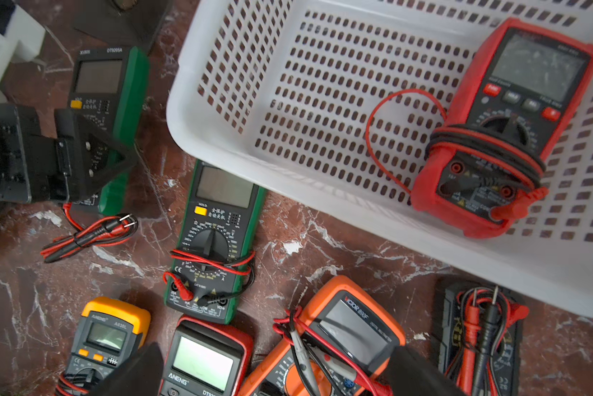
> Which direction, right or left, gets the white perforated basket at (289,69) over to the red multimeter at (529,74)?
right
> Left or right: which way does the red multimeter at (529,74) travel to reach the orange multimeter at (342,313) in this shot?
left
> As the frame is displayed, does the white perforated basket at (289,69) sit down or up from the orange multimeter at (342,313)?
up
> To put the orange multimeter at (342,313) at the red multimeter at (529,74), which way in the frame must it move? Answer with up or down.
up
